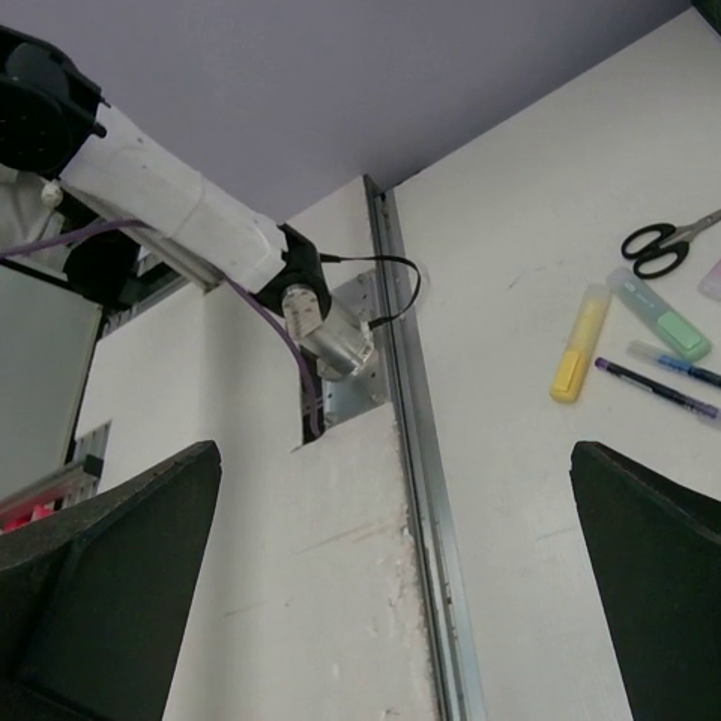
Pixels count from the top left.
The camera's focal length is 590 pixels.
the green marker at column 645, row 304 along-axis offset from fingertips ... 0.30 m.
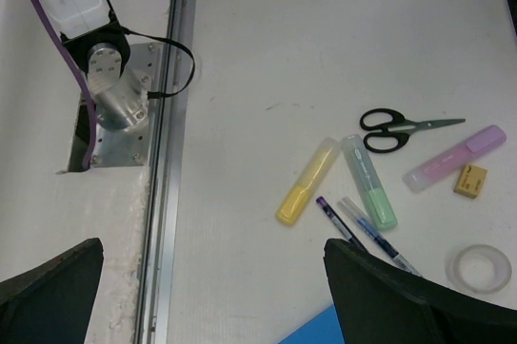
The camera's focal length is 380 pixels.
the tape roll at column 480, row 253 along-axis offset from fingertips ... 0.11 m.
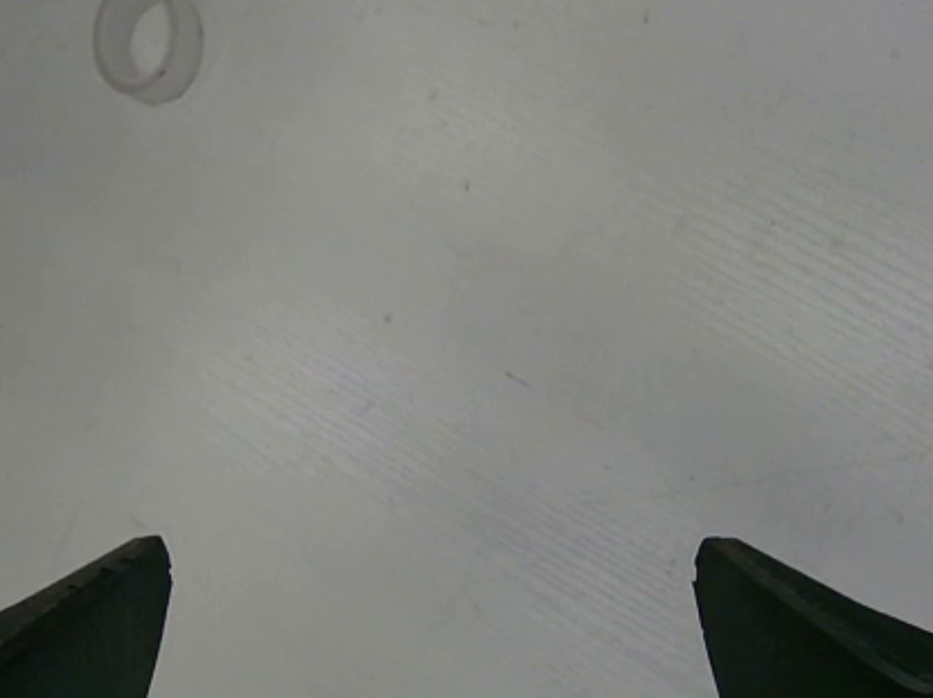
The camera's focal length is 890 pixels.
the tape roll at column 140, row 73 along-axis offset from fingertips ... 0.32 m.
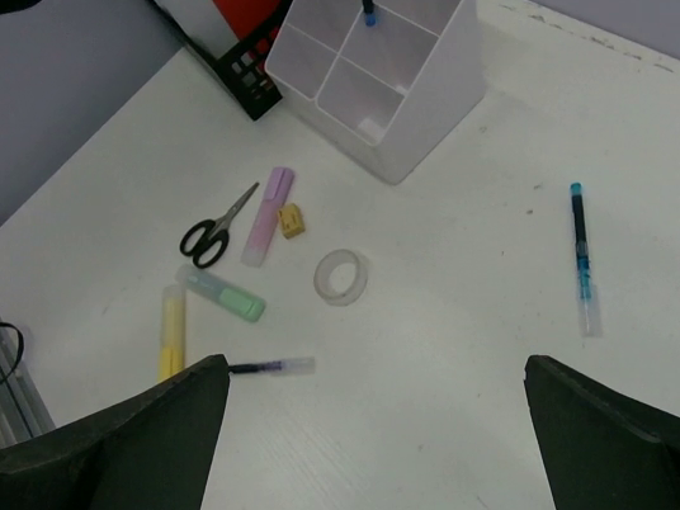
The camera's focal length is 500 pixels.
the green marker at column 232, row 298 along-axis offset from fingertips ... 0.25 m.
